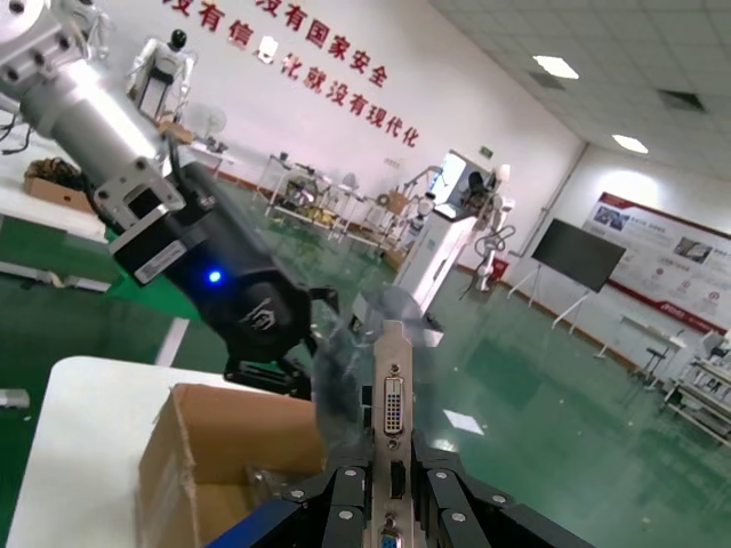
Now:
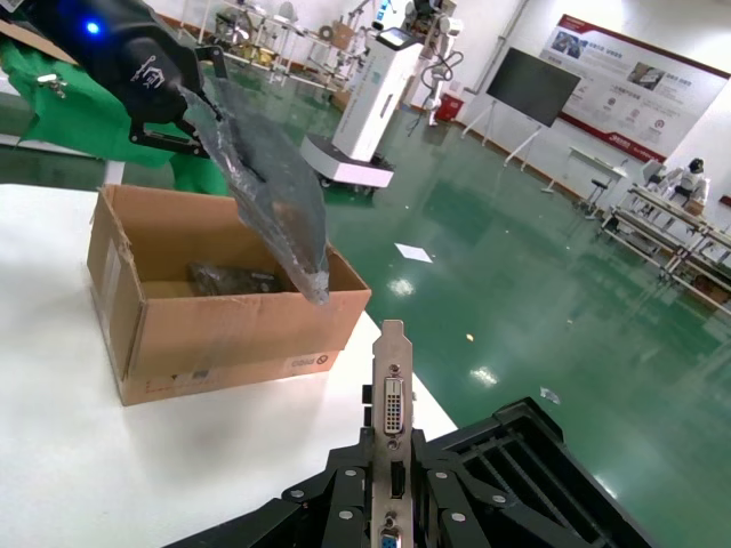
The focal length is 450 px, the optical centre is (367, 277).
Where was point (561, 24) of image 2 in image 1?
[601, 200]
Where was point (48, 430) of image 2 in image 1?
out of view
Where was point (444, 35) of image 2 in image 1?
[497, 211]
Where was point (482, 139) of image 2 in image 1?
[528, 300]
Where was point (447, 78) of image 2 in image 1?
[499, 248]
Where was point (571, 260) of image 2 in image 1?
[632, 436]
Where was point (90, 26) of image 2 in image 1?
[212, 275]
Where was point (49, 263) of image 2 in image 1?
[100, 456]
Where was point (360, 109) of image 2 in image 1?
[414, 271]
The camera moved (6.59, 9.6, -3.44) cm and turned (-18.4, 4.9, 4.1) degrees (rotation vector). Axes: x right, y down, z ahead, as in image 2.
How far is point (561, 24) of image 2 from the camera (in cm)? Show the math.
Match in image 1: (601, 200)
Lens distortion: small
Corrected for the turn = (601, 200) rotated by (18.4, -4.9, -4.1) degrees = (567, 26)
Disparity in x = 567 - 561 = 6 px, too small to triangulate
Depth by eye ≈ 614.9 cm
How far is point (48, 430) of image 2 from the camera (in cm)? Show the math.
Match in image 1: out of view, so can't triangulate
Depth by eye ≈ 46.3 cm
